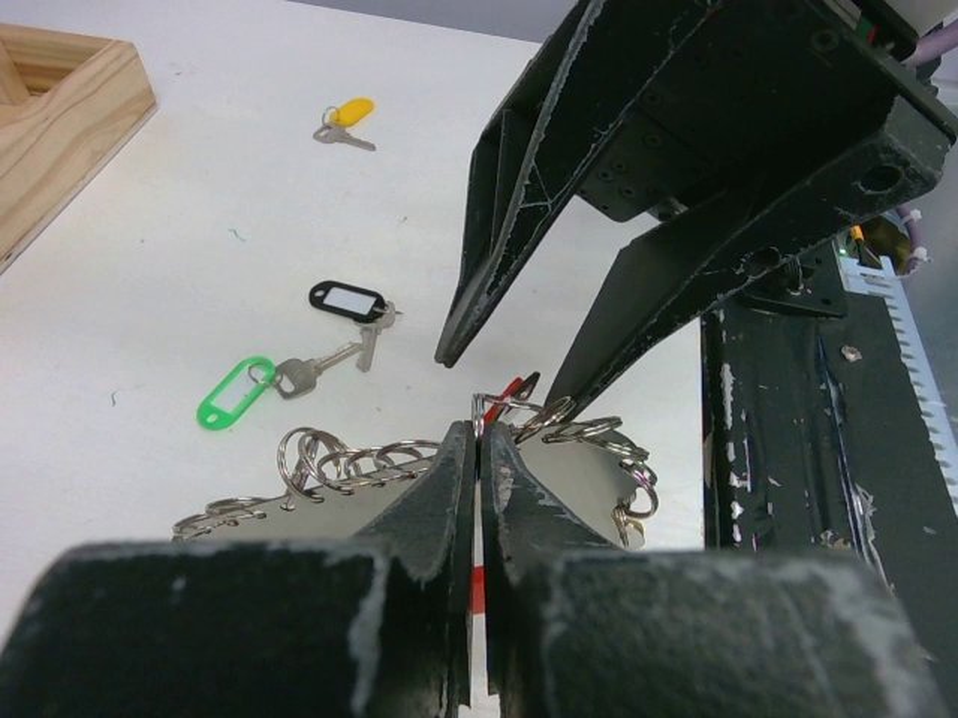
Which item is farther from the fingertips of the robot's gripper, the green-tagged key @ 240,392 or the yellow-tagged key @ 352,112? The yellow-tagged key.
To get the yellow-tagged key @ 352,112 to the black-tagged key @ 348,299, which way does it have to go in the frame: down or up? Down.
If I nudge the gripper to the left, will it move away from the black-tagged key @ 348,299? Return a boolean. False
